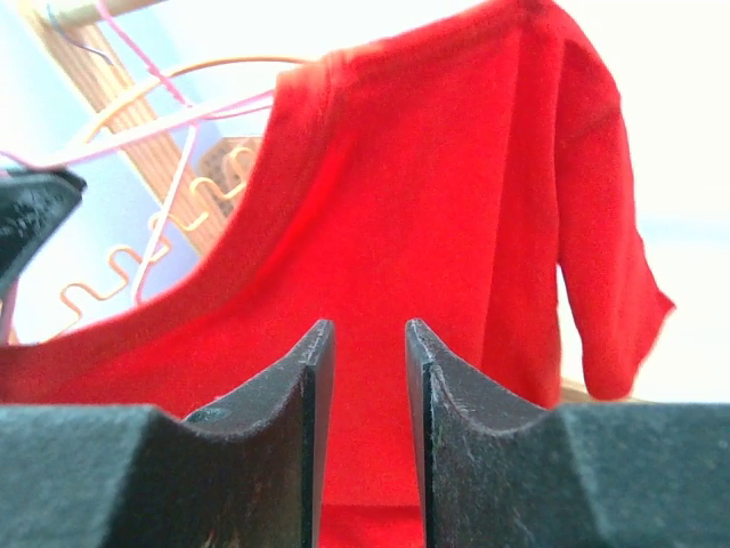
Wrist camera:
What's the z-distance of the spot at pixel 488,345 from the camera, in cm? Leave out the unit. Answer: 28.2
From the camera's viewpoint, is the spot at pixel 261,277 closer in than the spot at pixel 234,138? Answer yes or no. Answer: yes
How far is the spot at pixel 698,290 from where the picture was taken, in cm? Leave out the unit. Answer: 60.1
